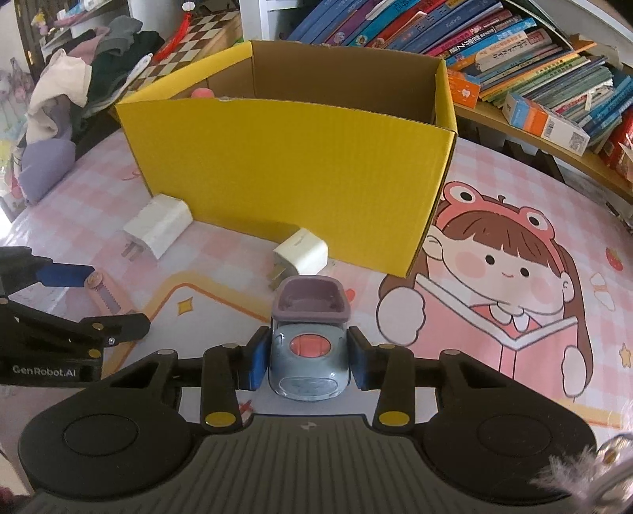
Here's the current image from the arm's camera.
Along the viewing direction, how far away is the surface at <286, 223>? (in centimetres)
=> 20.8
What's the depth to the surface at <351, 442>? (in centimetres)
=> 4.9
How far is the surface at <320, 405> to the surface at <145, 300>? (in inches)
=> 5.9
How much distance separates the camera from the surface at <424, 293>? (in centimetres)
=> 20.0
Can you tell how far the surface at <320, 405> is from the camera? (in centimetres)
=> 15.6
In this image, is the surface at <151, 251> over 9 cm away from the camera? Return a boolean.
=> True
